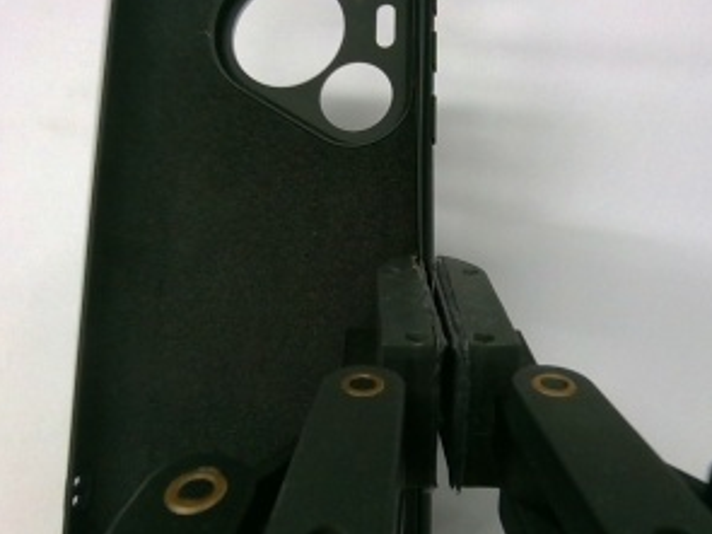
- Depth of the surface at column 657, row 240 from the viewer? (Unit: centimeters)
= 14.6
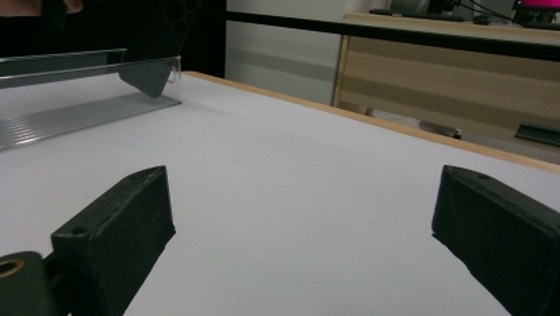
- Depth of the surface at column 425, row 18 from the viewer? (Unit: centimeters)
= 139.4
